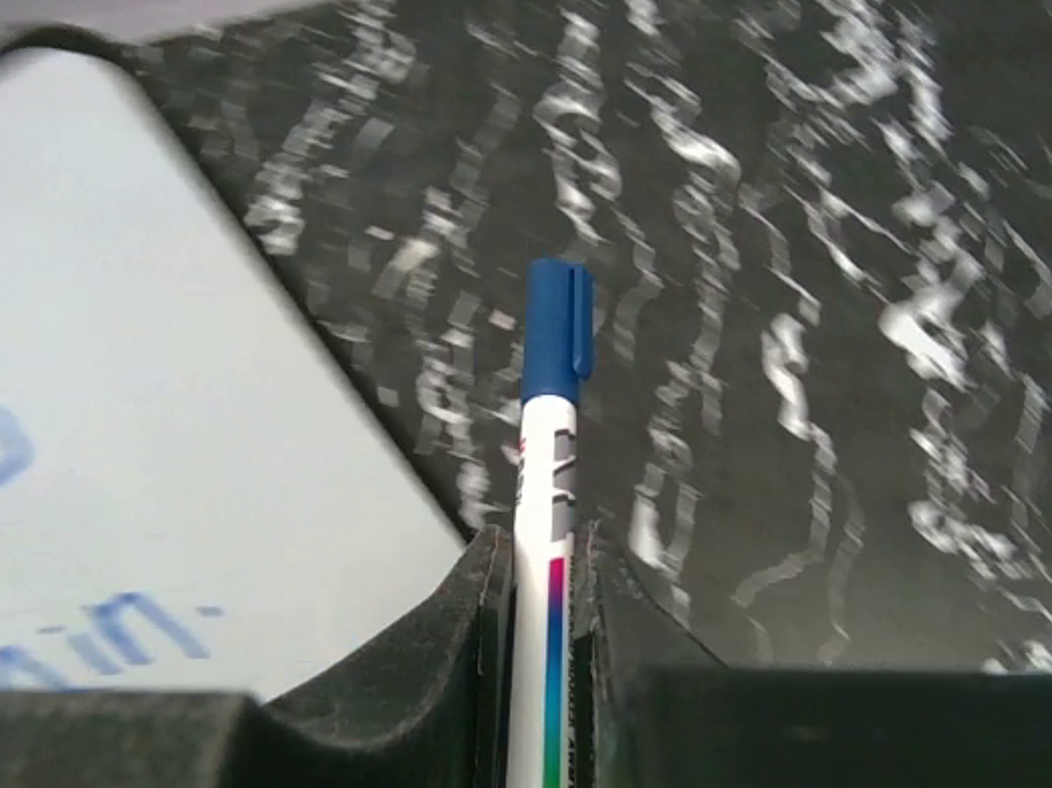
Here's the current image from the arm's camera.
Which edge of the photo, right or left, is the whiteboard at (83, 494) nearer to?
A) right
B) left
Answer: B)
Pushing the whiteboard at (83, 494) from its left side in the image, would it travel toward the middle or the edge of the photo?
A) the edge
B) the middle
Answer: B)
